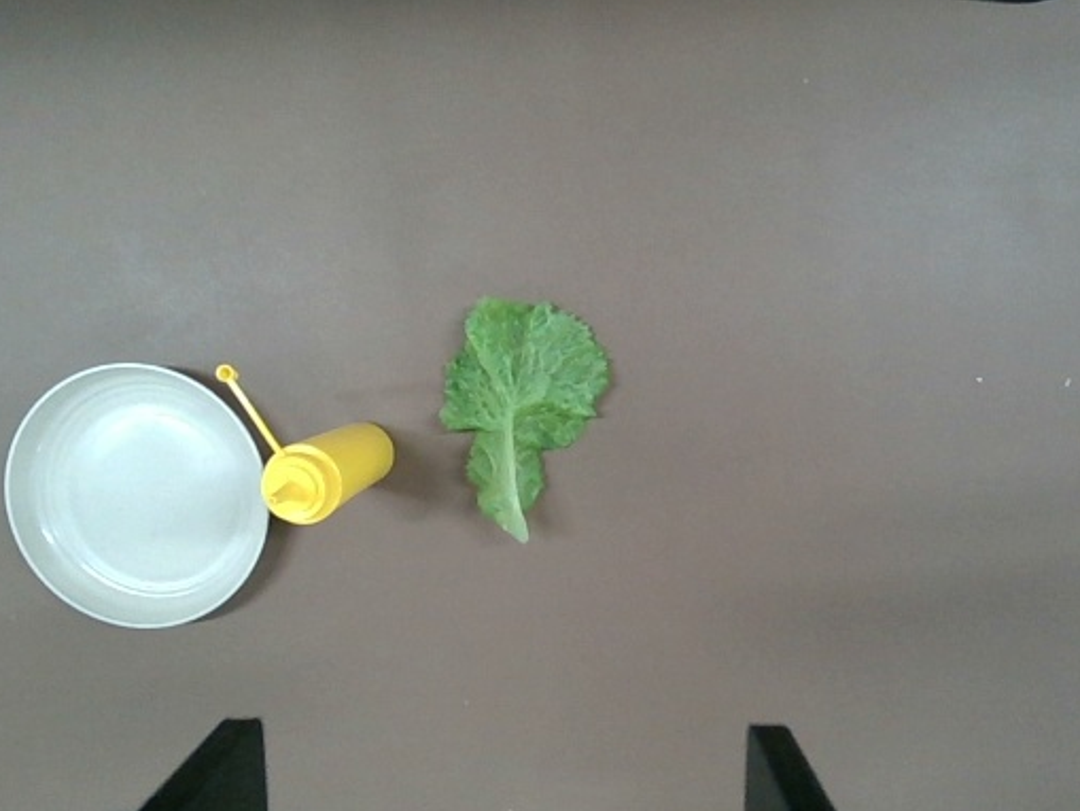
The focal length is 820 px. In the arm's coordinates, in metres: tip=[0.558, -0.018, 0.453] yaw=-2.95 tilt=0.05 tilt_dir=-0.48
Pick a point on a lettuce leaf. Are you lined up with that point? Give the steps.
Lettuce leaf: pixel (527, 378)
Spot straight below the gripper: (570, 472)
Gap right in the picture ≈ -0.029 m
Gap up in the picture ≈ 0.070 m
Picture right, in the arm's axes = (cos(yaw), sin(yaw)) = (cos(-2.95), sin(-2.95)) = (-0.982, -0.190)
Picture up, in the arm's axes = (-sin(yaw), cos(yaw)) = (0.190, -0.982)
Move = gap right * picture right + gap up * picture up = -0.029 * (-0.982, -0.190) + 0.070 * (0.190, -0.982) = (0.042, -0.063) m
Target = tip + move = (0.558, -0.018) + (0.042, -0.063) = (0.600, -0.081) m
Length of the move = sqrt(0.042^2 + (-0.063)^2) = 0.076 m
Lined up (within 0.02 m)? 0.076 >= 0.02, so no
